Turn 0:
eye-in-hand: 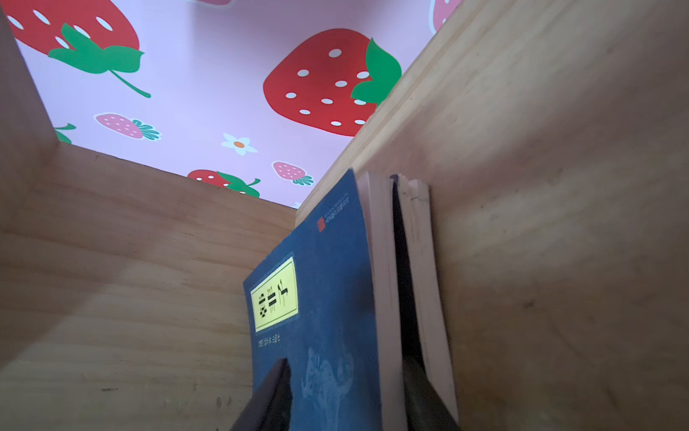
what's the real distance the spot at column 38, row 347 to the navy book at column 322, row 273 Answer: Around 19.9 cm.
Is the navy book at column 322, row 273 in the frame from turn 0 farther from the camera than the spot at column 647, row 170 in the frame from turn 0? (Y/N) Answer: Y
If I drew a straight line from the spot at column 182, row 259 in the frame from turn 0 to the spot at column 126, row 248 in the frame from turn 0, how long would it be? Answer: Just about 3.9 cm.
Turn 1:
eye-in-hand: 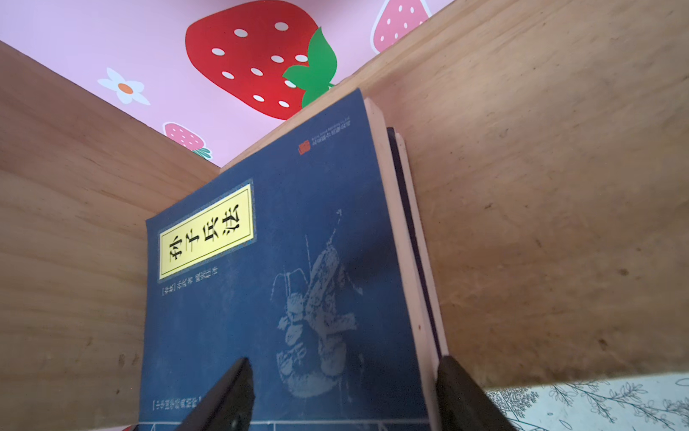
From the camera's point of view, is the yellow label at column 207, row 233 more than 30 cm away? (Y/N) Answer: N
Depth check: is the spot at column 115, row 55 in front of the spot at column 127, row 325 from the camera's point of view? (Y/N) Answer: N
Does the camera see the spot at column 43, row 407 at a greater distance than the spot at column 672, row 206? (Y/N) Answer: Y
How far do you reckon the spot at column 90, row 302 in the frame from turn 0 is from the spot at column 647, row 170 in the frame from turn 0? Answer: Approximately 29.0 cm.
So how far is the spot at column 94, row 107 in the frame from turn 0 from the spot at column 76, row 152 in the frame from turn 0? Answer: They're about 30.3 cm apart.
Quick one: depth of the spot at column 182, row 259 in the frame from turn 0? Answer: Depth: 24.0 cm.
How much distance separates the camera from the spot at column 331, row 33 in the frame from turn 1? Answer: Maybe 32.3 cm.
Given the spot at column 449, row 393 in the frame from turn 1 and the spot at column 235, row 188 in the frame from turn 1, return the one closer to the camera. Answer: That would be the spot at column 449, row 393 in the frame from turn 1.
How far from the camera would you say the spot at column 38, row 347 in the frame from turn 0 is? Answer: Its depth is about 18.0 cm.
